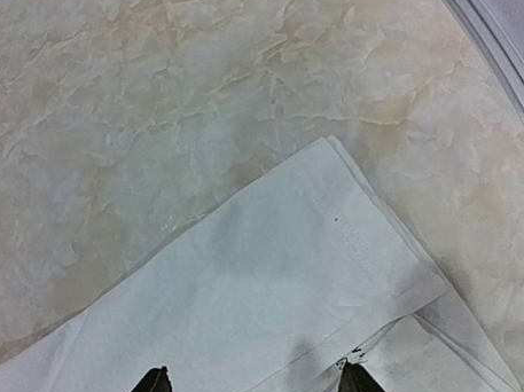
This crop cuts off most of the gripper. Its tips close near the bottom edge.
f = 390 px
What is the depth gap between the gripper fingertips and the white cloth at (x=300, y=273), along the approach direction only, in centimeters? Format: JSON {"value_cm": 11.5}
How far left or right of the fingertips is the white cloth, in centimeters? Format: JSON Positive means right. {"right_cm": 2.8}
